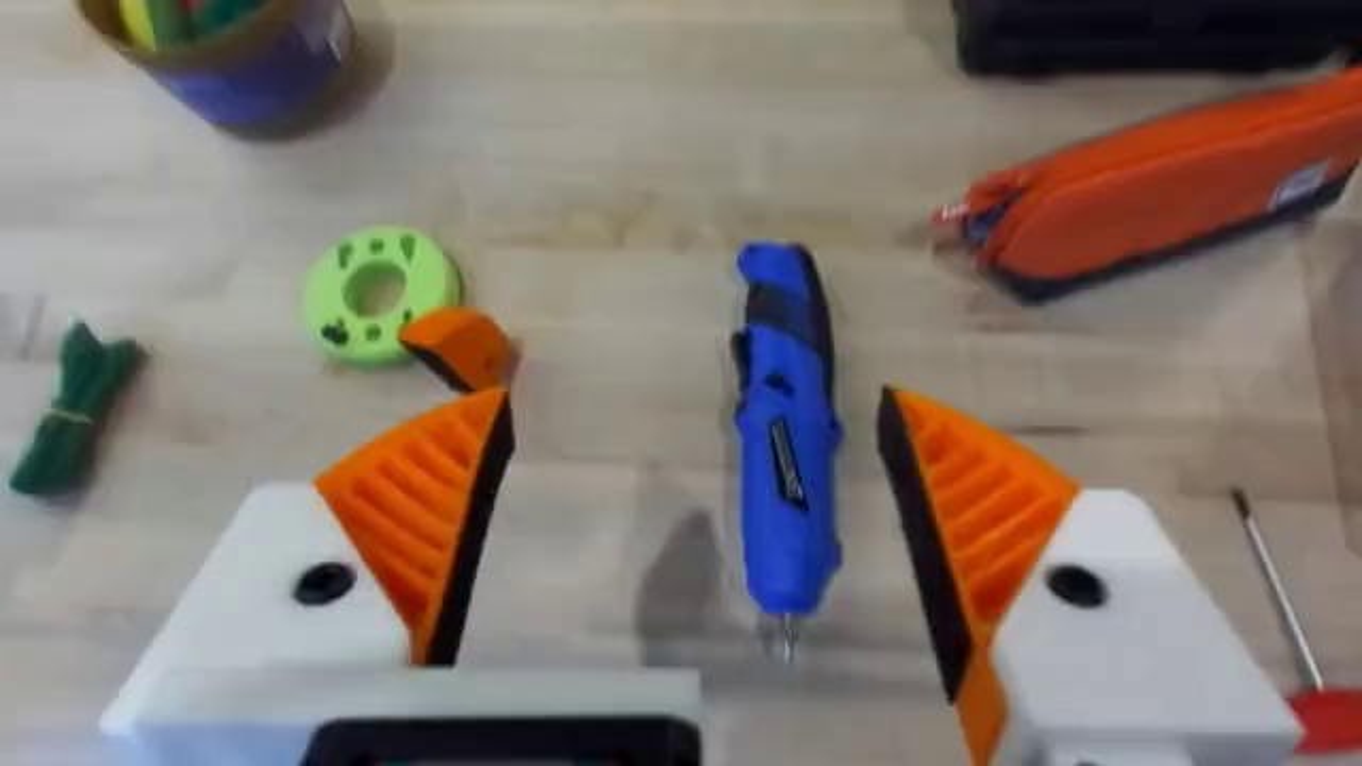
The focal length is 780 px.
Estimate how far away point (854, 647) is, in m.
0.40
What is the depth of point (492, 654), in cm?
40.4
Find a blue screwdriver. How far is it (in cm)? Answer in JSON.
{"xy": [786, 445], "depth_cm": 38.7}
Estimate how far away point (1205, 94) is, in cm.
49.3
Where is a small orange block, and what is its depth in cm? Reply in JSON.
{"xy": [460, 347], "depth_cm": 39.3}
